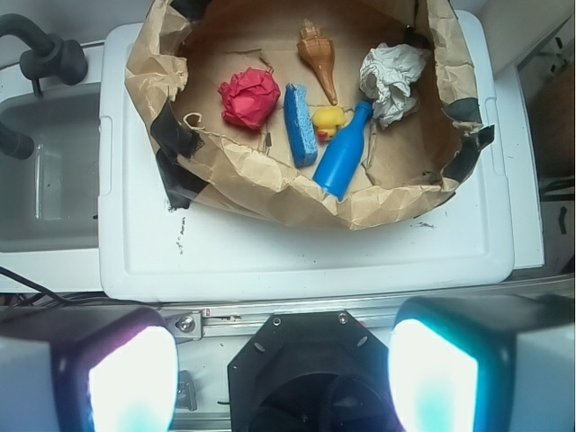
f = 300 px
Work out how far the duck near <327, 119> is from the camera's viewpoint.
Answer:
Roughly 275 millimetres
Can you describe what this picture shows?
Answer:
Seen from above, a brown paper container with black patches holds several small items, including crumpled paper, a bottle, a sponge, a toy duck and a shell-like object, and it sits on a white plastic surface next to a grey sink, with parts of a gripper at the bottom.
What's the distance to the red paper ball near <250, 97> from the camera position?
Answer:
Roughly 253 millimetres
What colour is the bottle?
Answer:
The bottle is blue.
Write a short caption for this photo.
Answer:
Assorted small objects in a brown paper container beside a sink.
